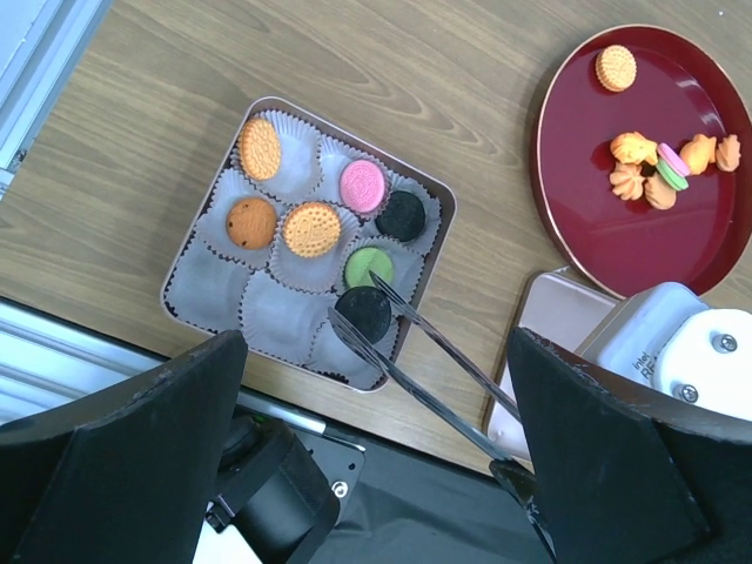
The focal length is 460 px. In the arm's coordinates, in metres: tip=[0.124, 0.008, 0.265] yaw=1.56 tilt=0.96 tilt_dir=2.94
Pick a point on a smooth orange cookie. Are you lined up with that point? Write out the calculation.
Smooth orange cookie: at (311, 229)
Where the gripper would land if lowered straight down: (301, 321)
Error right in the image ≈ 0.007 m
Error up in the image ≈ 0.075 m
Image right, in the arm's axes = (cos(yaw), sin(yaw)) = (cos(1.56), sin(1.56)) = (0.011, 1.000)
Image up, in the arm's axes = (-sin(yaw), cos(yaw)) = (-1.000, 0.011)
Move = error right * image right + error up * image up = 0.007 * (0.011, 1.000) + 0.075 * (-1.000, 0.011) = (-0.075, 0.008) m
New position = tip + move = (0.124, 0.008) + (-0.075, 0.008) = (0.049, 0.016) m
Length of the move = sqrt((-0.075)^2 + 0.008^2) = 0.075 m
Lined up (within 0.02 m)? 0.075 >= 0.02, so no
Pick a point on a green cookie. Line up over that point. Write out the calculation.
Green cookie: at (367, 259)
Where the gripper would land if lowered straight down: (301, 321)
Error right in the image ≈ 0.057 m
Error up in the image ≈ 0.053 m
Image right, in the arm's axes = (cos(yaw), sin(yaw)) = (cos(1.56), sin(1.56)) = (0.011, 1.000)
Image up, in the arm's axes = (-sin(yaw), cos(yaw)) = (-1.000, 0.011)
Move = error right * image right + error up * image up = 0.057 * (0.011, 1.000) + 0.053 * (-1.000, 0.011) = (-0.052, 0.058) m
New position = tip + move = (0.124, 0.008) + (-0.052, 0.058) = (0.072, 0.066) m
Length of the move = sqrt((-0.052)^2 + 0.058^2) = 0.078 m
Lined up to begin with (within 0.02 m)? 0.078 >= 0.02, so no
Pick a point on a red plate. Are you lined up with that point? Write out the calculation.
Red plate: at (628, 246)
Where the gripper would land if lowered straight down: (301, 321)
Error right in the image ≈ 0.353 m
Error up in the image ≈ 0.077 m
Image right, in the arm's axes = (cos(yaw), sin(yaw)) = (cos(1.56), sin(1.56)) = (0.011, 1.000)
Image up, in the arm's axes = (-sin(yaw), cos(yaw)) = (-1.000, 0.011)
Move = error right * image right + error up * image up = 0.353 * (0.011, 1.000) + 0.077 * (-1.000, 0.011) = (-0.073, 0.354) m
New position = tip + move = (0.124, 0.008) + (-0.073, 0.354) = (0.051, 0.362) m
Length of the move = sqrt((-0.073)^2 + 0.354^2) = 0.361 m
Lined up (within 0.02 m)? 0.361 >= 0.02, so no
